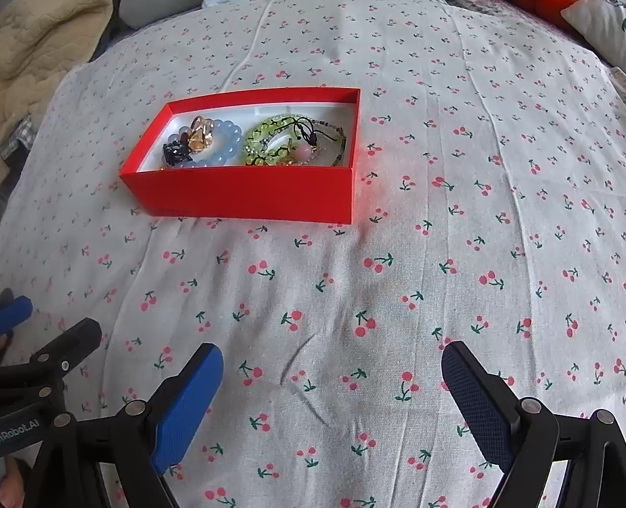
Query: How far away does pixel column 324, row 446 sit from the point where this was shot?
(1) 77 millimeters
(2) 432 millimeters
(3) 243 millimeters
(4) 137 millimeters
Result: (4) 137 millimeters
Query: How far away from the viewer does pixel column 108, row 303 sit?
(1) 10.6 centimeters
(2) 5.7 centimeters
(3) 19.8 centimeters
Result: (3) 19.8 centimeters
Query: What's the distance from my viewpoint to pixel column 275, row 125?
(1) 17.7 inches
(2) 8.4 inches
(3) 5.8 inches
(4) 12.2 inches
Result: (2) 8.4 inches
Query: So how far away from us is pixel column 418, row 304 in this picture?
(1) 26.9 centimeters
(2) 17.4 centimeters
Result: (2) 17.4 centimeters
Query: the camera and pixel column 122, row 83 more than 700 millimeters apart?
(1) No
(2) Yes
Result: (1) No
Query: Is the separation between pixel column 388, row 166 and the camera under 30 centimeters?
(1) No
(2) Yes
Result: (2) Yes
